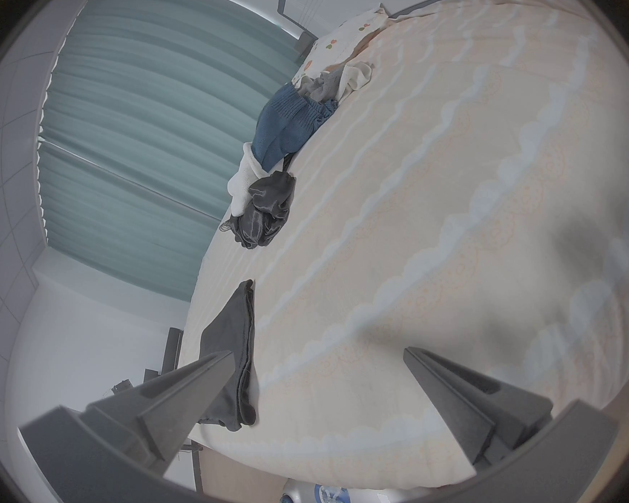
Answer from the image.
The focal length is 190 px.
Work out how far the spot at (327, 98) is from the camera's viewpoint.

About 33.0cm.

Farther one, the spot at (312, 332) or the spot at (327, 355)?

I think the spot at (312, 332).

How far off is the spot at (228, 335) from whoever took this picture?

Its depth is about 28.9cm.

I'd like the distance from the camera to the spot at (250, 311).

Somewhere near 27.4cm.

What's the length of the vector from the spot at (250, 311) to the spot at (224, 207)?

It comes to 172.0cm.

Answer this for the image: the spot at (279, 358) closer to the camera than the spot at (224, 207)? Reply YES or NO.

YES

